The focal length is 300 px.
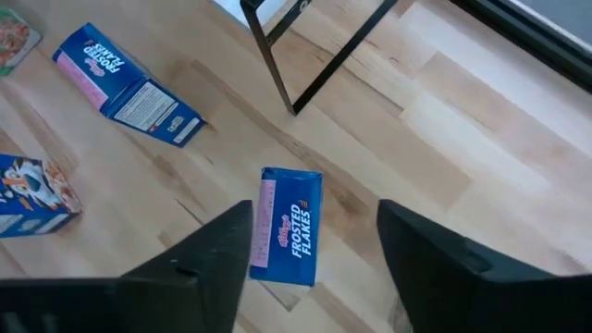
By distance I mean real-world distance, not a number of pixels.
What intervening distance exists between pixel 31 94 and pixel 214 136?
0.24 meters

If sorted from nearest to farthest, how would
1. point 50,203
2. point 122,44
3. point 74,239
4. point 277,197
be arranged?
1. point 277,197
2. point 50,203
3. point 74,239
4. point 122,44

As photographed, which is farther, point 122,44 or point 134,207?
point 122,44

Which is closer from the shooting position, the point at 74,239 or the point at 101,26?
the point at 74,239

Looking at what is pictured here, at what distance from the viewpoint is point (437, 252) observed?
0.231 ft

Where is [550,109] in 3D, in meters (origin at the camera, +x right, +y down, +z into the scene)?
(0.254, -0.053, 0.293)

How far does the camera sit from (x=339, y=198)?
306mm

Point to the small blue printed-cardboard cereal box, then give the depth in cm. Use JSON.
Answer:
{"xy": [289, 225], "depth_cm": 18.4}

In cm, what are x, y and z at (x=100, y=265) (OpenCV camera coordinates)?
(-21.1, 11.2, 32.3)

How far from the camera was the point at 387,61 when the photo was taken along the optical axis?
32.0cm

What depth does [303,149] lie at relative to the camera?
317 millimetres

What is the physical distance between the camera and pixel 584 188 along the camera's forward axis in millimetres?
280

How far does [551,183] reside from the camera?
28.4 centimetres

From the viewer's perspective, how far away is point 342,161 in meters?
0.31

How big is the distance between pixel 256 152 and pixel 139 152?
0.446ft

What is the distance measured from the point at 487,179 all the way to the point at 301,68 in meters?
0.22

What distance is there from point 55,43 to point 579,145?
1.953 ft

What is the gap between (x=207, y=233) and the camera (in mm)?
77
